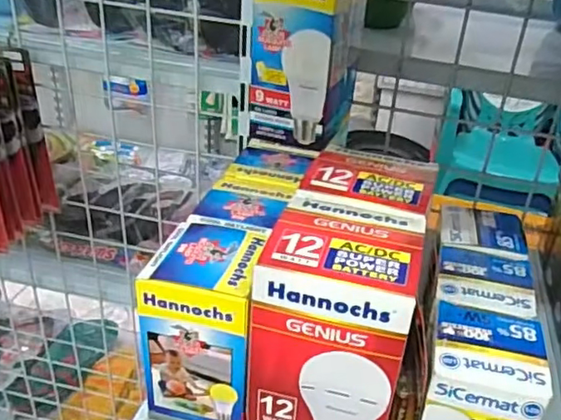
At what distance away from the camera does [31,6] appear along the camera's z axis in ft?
2.483

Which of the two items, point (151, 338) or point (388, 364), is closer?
point (388, 364)

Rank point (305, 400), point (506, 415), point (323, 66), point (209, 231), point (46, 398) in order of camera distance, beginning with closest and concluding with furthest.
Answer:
point (506, 415) < point (305, 400) < point (209, 231) < point (323, 66) < point (46, 398)

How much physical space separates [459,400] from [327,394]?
0.070 metres

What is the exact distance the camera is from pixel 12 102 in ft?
2.213

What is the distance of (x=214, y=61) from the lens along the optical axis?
746 mm

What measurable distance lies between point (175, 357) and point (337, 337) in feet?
0.328

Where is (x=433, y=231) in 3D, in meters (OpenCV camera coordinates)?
(0.110, 0.016, 0.404)

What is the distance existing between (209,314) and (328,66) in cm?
21.7

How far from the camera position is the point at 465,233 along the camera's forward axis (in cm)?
40.1

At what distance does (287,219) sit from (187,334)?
8.4cm

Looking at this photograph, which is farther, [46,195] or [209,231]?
[46,195]

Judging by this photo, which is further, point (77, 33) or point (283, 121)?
point (77, 33)

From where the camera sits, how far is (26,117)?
2.302ft

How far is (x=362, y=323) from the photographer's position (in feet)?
0.904

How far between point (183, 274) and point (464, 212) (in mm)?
232

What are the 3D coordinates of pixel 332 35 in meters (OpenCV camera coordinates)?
(0.038, -0.126, 0.420)

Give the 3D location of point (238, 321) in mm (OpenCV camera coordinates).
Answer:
(-22, 59, 302)

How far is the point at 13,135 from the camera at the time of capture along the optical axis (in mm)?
689

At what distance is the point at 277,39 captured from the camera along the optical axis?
43.3 cm

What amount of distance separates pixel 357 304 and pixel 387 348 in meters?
0.029

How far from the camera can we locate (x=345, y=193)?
1.151 ft

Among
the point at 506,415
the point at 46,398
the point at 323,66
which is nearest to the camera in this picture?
the point at 506,415
